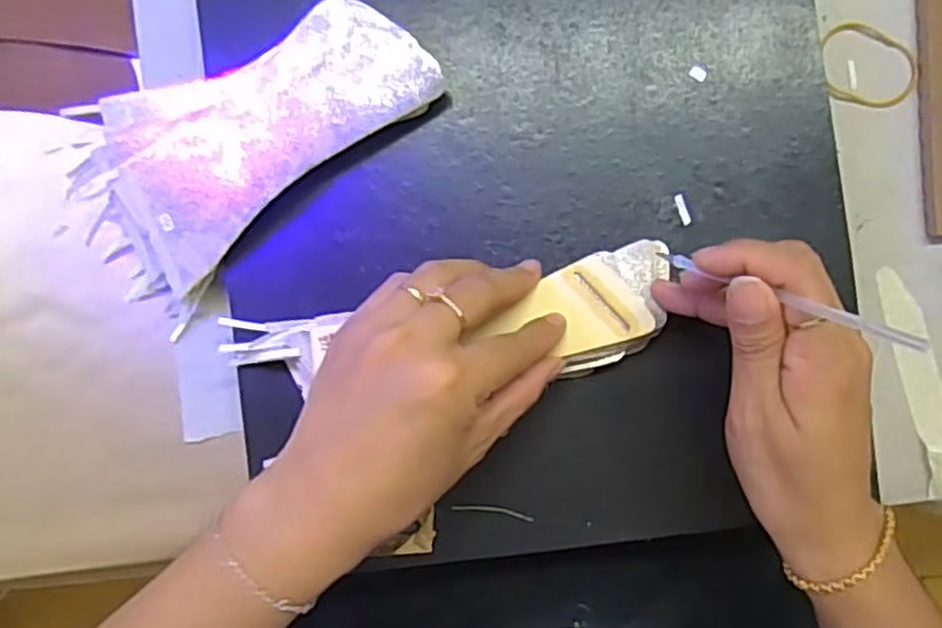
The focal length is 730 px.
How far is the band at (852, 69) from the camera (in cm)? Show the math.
Opposite edges: (822, 65), (915, 65)
Actual size ≈ 4.8 cm
Size in the image = 915 - 822 = 93 px
Depth = focal length · actual size / size in the image = 730 · 4.8 / 93 = 37.7 cm
